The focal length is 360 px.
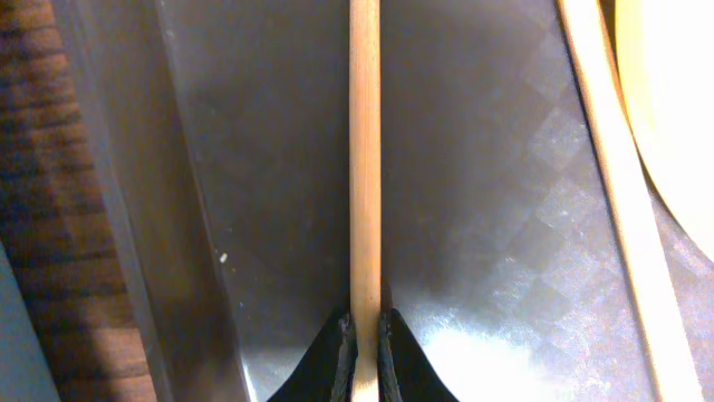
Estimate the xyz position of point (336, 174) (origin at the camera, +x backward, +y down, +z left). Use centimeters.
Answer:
(-9.1, -0.7, 0.6)

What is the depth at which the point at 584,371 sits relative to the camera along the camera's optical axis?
100 mm

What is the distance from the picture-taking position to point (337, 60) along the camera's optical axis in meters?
0.09

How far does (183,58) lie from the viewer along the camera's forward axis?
0.09m

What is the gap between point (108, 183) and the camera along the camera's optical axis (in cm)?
8.4

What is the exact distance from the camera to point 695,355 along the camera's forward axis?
0.10 metres

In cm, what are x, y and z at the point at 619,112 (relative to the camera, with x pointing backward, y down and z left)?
(-8.8, -2.2, -6.4)

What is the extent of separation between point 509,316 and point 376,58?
0.07 m

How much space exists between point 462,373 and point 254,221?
0.07 m

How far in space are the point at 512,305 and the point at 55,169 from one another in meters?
0.12

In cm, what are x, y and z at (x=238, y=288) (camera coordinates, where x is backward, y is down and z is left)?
(-9.4, 2.3, 3.2)

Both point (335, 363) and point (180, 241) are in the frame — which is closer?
point (335, 363)

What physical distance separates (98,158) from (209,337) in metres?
0.05

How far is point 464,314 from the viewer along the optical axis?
0.10 metres

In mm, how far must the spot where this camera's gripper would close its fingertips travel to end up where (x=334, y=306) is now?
8

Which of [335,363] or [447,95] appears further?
[447,95]

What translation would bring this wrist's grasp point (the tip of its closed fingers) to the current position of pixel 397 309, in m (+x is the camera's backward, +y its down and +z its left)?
(-0.001, -0.005, -0.011)

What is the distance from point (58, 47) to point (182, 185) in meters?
0.04

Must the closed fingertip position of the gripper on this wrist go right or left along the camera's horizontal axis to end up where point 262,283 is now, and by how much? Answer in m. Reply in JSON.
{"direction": "left", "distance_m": 0.024}

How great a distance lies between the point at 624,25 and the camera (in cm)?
8.1

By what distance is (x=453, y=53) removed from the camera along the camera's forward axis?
88 mm

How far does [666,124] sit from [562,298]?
4.9 centimetres

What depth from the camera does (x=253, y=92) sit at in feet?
0.29
